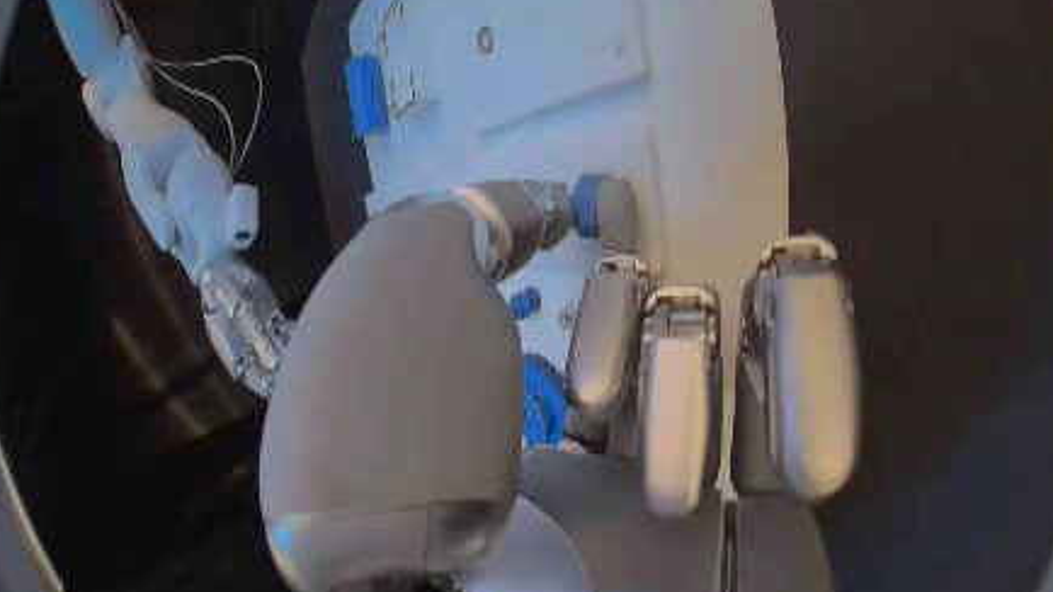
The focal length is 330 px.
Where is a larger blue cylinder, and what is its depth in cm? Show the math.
Location: (367, 98)
Endpoints: (363, 57), (371, 134)
Size in the image = sqrt((371 - 363)**2 + (134 - 57)**2) = 77 px
Real size ~ 5.8 cm
Distance = focal length * real size / size in the image = 330 * 5.8 / 77 = 24.9 cm
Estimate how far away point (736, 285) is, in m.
0.122
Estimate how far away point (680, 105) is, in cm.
12.0
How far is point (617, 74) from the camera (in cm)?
12.7
